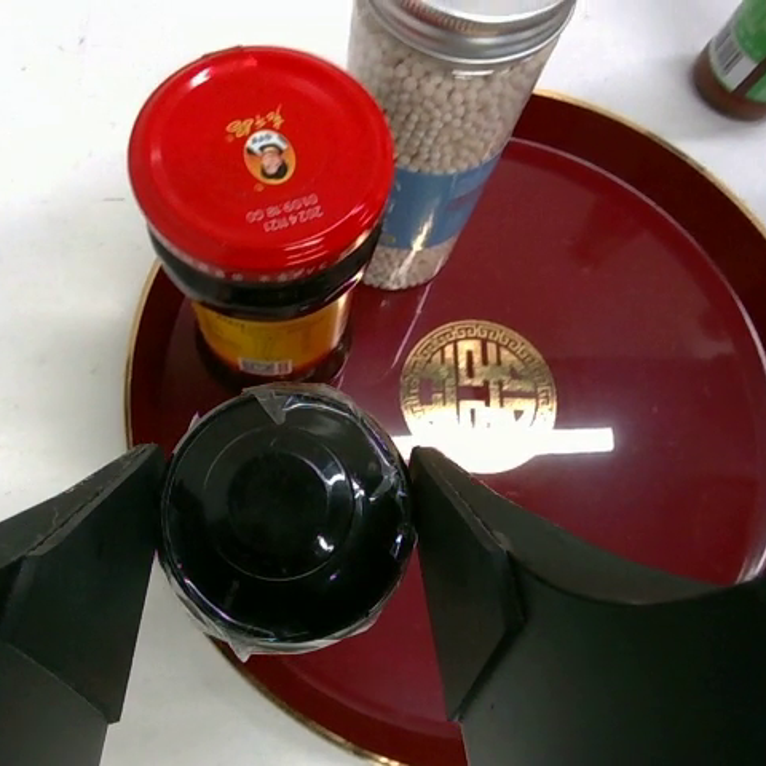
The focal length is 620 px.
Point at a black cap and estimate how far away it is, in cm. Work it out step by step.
Pixel: (286, 495)
Opposite edges: (283, 383), (291, 651)
Span in the image = sqrt((291 - 283)^2 + (651 - 383)^2) = 268 px
True span: about 5.7 cm
Depth = focal length * true span / span in the image = 620 * 5.7 / 268 = 13.2 cm
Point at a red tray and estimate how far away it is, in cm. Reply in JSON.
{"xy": [653, 335], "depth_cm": 28.9}
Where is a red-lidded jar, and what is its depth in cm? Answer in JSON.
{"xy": [260, 160], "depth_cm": 15.1}
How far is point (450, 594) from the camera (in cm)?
11.3
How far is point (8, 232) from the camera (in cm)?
29.6
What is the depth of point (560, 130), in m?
0.306
